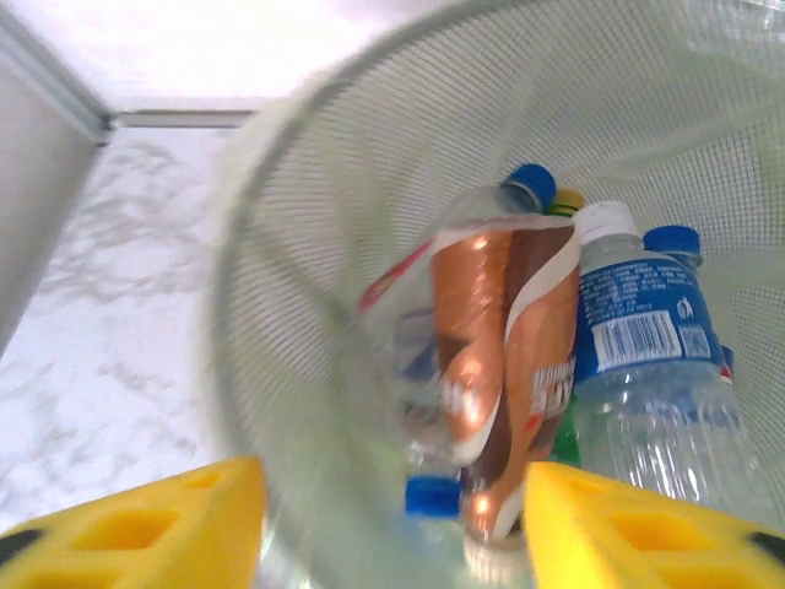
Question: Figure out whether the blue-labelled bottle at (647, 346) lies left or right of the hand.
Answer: Right.

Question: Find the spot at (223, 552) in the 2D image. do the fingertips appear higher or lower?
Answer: Higher.

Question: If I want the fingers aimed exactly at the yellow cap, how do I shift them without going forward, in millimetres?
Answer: Right 106 mm, up 2 mm.

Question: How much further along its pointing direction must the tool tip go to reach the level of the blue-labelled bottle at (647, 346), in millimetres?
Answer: ~96 mm.

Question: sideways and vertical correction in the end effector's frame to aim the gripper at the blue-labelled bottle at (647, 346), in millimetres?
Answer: Right 99 mm, down 25 mm.

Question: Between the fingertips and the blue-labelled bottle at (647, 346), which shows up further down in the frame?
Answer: The fingertips.

